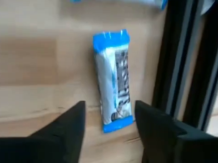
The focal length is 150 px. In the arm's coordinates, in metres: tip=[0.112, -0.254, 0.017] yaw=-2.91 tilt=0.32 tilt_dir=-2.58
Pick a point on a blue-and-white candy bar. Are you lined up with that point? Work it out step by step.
Blue-and-white candy bar: at (114, 81)
Spot straight below the gripper: (102, 96)
Gap right in the image ≈ 0.009 m
Gap up in the image ≈ 0.013 m
Image right, in the arm's axes = (cos(yaw), sin(yaw)) = (cos(-2.91), sin(-2.91)) = (-0.973, -0.230)
Image up, in the arm's axes = (-sin(yaw), cos(yaw)) = (0.230, -0.973)
Move = gap right × image right + gap up × image up = 0.009 × (-0.973, -0.230) + 0.013 × (0.230, -0.973) = (-0.006, -0.015) m
New position = tip + move = (0.112, -0.254) + (-0.006, -0.015) = (0.106, -0.269) m
Distance to move = √((-0.006)² + (-0.015)²) = 0.016 m
Lined up (within 0.02 m)? 0.016 < 0.02, so yes
